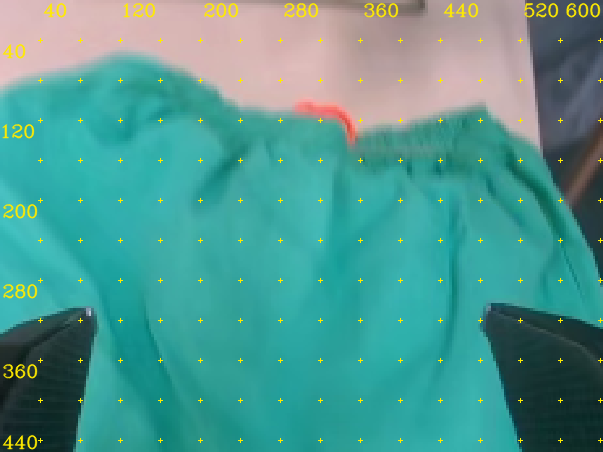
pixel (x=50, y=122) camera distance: 27.4 cm
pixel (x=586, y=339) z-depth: 8.1 cm
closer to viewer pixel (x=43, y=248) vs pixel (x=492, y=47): pixel (x=43, y=248)
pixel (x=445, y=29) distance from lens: 42.2 cm
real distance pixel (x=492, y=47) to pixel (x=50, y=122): 29.8 cm
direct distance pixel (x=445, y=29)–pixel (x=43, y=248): 31.8 cm
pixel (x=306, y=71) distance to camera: 38.8 cm
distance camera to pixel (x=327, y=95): 37.1 cm
